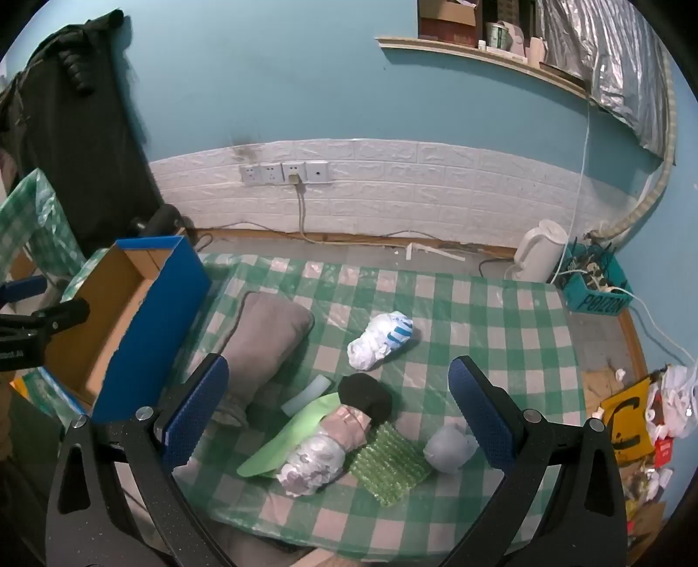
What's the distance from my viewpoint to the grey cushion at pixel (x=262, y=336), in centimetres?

Approximately 32.8 centimetres.

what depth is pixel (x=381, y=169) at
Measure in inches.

I'd say 31.9 inches.

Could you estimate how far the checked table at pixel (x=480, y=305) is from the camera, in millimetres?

Its depth is about 377 millimetres.

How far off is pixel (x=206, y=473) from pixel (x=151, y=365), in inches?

Around 6.4 inches.

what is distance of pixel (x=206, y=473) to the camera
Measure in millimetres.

About 235 millimetres.

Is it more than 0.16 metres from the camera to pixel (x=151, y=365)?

yes

